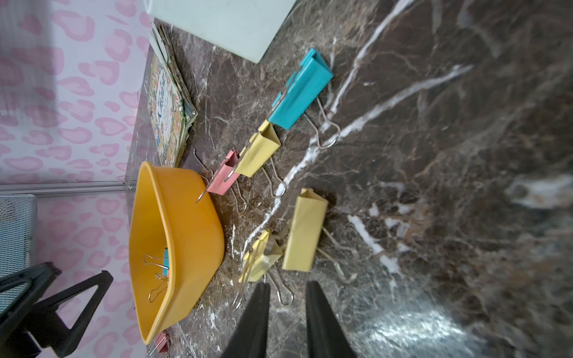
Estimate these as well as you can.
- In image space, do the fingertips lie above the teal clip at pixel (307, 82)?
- no
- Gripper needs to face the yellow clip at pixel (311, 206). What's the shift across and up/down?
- 1.7 cm to the right, 1.2 cm up
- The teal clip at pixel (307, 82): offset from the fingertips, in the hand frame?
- 1.4 cm to the right, 8.2 cm up, 8.5 cm forward
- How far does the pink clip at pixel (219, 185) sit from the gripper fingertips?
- 15.5 cm
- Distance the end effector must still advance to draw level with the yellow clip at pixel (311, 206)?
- 5.2 cm
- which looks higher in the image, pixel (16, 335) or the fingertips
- the fingertips
